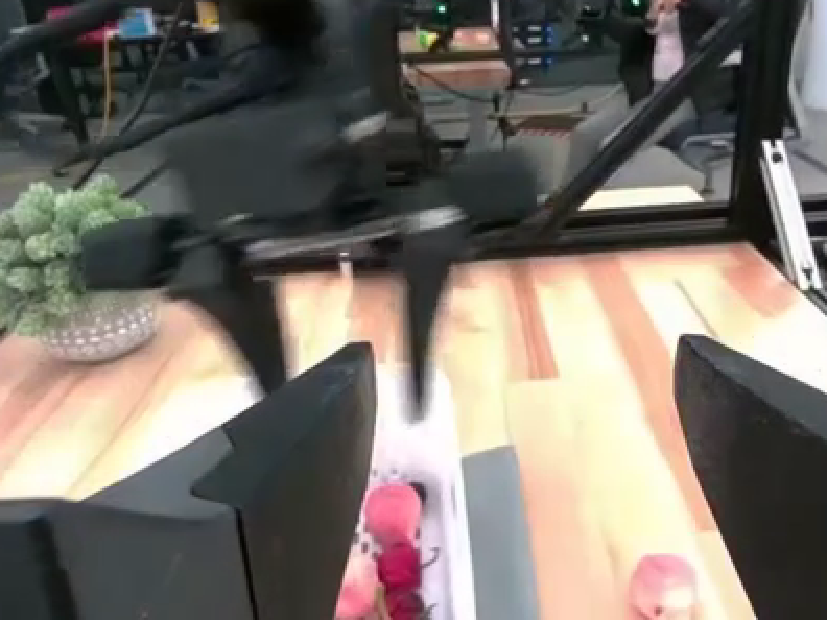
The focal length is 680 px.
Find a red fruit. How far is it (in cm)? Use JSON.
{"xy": [665, 575], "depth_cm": 31.1}
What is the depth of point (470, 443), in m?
0.440
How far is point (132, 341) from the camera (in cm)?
55.9
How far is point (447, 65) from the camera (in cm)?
195.4
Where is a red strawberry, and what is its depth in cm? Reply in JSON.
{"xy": [399, 560], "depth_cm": 33.2}
